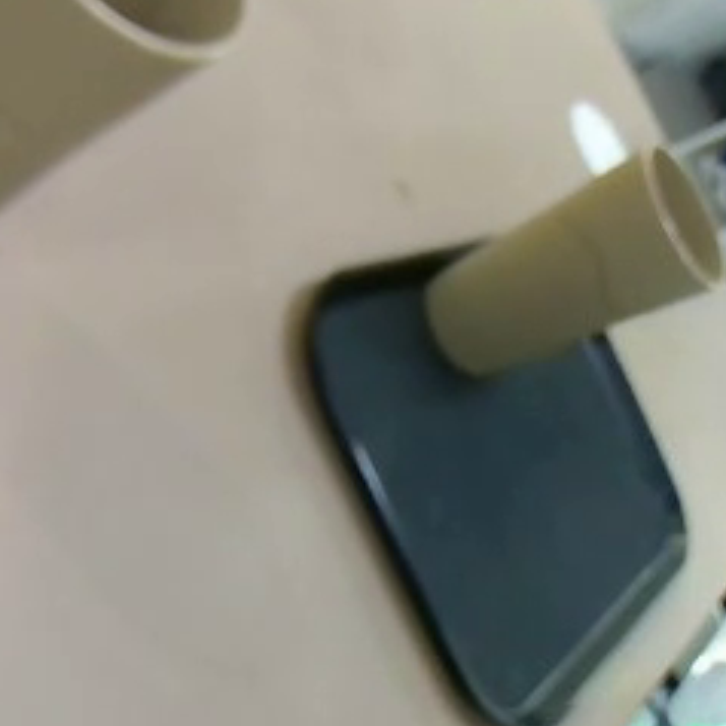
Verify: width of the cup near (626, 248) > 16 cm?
nope
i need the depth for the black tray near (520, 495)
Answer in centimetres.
65.8 cm
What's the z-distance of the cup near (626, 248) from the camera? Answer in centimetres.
55.2 cm
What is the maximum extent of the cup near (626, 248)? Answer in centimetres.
17.2 cm
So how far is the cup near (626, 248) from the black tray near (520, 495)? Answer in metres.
0.171 m
